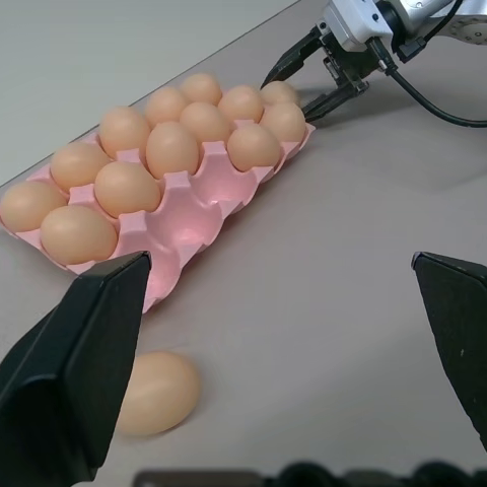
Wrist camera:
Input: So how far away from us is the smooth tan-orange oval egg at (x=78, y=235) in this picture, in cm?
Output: About 23.4 centimetres from the camera.
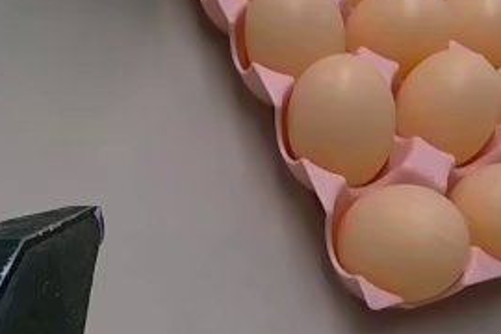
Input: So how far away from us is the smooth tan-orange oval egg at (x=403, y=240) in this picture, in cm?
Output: About 22.6 centimetres from the camera.
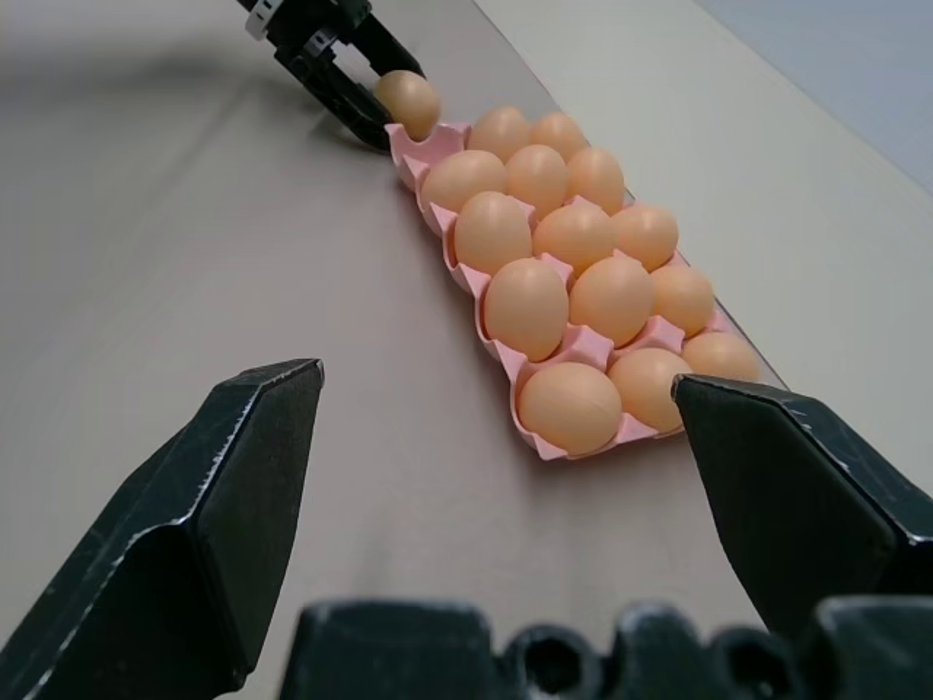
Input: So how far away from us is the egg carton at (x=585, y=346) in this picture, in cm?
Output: About 26.1 centimetres from the camera.
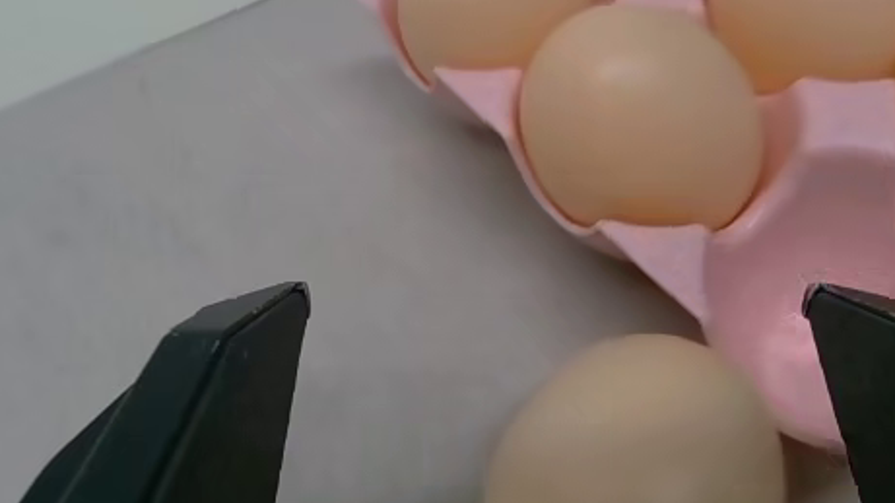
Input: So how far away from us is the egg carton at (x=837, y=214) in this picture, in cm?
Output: About 12.2 centimetres from the camera.
